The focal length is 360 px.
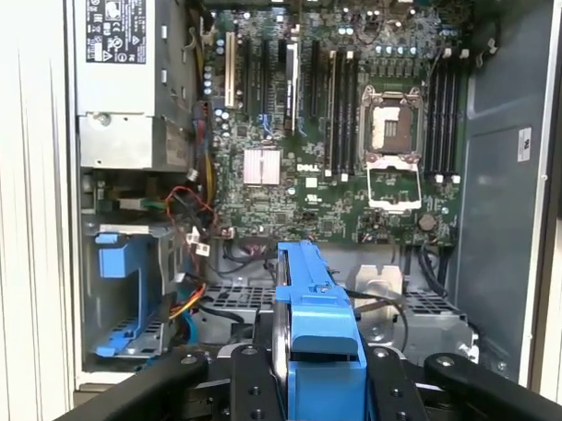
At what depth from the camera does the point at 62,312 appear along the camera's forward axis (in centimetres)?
31.3

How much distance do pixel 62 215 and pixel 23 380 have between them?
0.155 meters

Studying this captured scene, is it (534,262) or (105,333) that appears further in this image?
(105,333)

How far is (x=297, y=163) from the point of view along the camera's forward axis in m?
0.452

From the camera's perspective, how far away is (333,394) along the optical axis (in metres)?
0.092

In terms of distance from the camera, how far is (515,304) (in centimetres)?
33.4

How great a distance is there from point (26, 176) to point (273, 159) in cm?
25.3

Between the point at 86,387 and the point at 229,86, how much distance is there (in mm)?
347

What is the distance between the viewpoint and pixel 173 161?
0.366 m

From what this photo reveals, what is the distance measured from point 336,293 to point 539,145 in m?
0.295

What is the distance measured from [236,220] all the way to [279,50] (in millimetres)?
215

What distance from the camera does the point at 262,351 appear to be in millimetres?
101

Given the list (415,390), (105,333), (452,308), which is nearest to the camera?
(415,390)

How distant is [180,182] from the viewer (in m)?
0.443

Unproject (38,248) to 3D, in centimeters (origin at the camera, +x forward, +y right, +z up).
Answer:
(30.9, -21.1, -3.3)

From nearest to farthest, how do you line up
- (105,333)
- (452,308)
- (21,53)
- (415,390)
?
(415,390) < (21,53) < (105,333) < (452,308)

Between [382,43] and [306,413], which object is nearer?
[306,413]

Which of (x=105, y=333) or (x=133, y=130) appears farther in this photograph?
(x=105, y=333)

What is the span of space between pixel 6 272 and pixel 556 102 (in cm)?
49.3

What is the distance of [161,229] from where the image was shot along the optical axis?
344mm

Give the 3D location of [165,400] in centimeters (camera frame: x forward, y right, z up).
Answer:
(8.9, -2.9, -4.8)

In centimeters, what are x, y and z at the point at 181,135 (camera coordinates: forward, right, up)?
(38.3, -10.6, 7.9)

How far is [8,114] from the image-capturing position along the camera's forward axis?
0.990ft
